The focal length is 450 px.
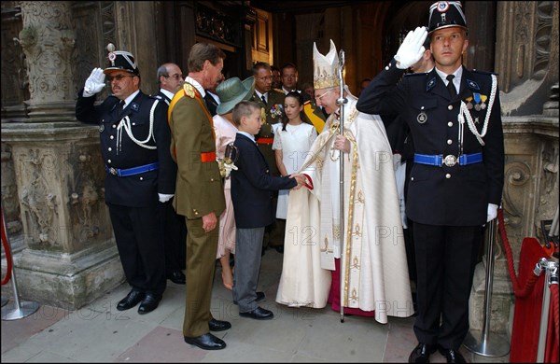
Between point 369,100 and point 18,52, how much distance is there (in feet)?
13.2

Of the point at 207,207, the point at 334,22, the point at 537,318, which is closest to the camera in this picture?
the point at 537,318

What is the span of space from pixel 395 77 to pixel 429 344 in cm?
170

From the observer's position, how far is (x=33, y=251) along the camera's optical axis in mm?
4031

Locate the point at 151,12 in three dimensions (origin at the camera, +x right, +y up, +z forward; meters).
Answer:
(-1.22, 1.62, 4.29)

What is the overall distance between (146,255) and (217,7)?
365 cm

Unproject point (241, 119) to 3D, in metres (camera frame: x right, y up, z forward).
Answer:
(-0.28, 0.46, 3.31)

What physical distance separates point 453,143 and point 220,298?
7.63 feet

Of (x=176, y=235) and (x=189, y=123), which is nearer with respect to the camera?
(x=189, y=123)

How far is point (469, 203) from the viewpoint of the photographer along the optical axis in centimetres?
266

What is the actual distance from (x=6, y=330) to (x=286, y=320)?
2.09 meters

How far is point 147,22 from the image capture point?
13.9 feet

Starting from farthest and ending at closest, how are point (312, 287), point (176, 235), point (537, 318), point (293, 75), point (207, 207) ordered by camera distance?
point (293, 75) → point (176, 235) → point (312, 287) → point (207, 207) → point (537, 318)

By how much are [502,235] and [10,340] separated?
3487mm

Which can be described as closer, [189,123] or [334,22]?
[189,123]

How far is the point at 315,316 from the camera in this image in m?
3.47

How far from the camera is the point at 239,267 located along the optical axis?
3.49 meters

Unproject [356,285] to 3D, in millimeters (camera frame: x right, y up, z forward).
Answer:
(558, -756, 3297)

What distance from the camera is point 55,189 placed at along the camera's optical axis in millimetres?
3816

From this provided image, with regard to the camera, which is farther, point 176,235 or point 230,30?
point 230,30

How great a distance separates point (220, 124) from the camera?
152 inches

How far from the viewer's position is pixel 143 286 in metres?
3.78

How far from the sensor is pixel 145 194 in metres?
3.52
